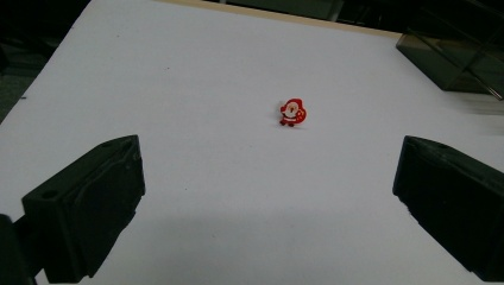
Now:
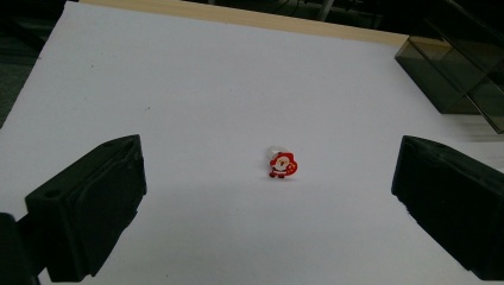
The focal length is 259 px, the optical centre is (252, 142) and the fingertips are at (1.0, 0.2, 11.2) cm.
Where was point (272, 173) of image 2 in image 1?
[283, 121]
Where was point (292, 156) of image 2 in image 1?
[300, 102]
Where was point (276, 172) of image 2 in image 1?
[286, 119]
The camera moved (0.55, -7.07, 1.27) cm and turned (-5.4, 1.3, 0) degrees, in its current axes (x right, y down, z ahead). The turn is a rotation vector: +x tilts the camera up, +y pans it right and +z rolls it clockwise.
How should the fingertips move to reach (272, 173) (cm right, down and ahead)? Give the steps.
Same point in image 1: (283, 121)
Lens distortion: small
Corrected for the turn = (283, 121) rotated by (5.4, -1.3, 0) degrees = (277, 96)
Shift in y = 96 - 173 = -77 px
Pixels from centre = 96 - 142 = -46 px
Depth = (focal length * move down - pixels from centre * move ahead) / shift = (259 * (-7.07) - (-46) * 1.27) / (-77) = (-1831.13 - (-58.42)) / (-77) = -1772.71 / (-77) = 23.0 cm
Right of the camera = (x - centre x) * depth / focal length = (272 - 252) * 23.0 / 259 = 1.8 cm
Down from the camera = (y - centre y) * depth / focal length = (173 - 142) * 23.0 / 259 = 2.8 cm
From the fingertips = (right, down, depth) - fingertips = (1.8, 2.8, 23.0) - (1.0, 0.2, 11.2) = (0.8, 2.6, 11.8) cm
Between the fingers? no
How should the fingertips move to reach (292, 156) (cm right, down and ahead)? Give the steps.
Same point in image 1: (300, 102)
Lens distortion: small
Corrected for the turn = (300, 102) rotated by (5.4, -1.3, 0) degrees = (295, 77)
Shift in y = 77 - 156 = -79 px
Pixels from centre = 77 - 142 = -65 px
Depth = (focal length * move down - pixels from centre * move ahead) / shift = (259 * (-7.07) - (-65) * 1.27) / (-79) = (-1831.13 - (-82.55)) / (-79) = -1748.58 / (-79) = 22.1 cm
Right of the camera = (x - centre x) * depth / focal length = (292 - 252) * 22.1 / 259 = 3.4 cm
Down from the camera = (y - centre y) * depth / focal length = (156 - 142) * 22.1 / 259 = 1.2 cm
From the fingertips = (right, down, depth) - fingertips = (3.4, 1.2, 22.1) - (1.0, 0.2, 11.2) = (2.4, 1.0, 10.9) cm
Between the fingers? no
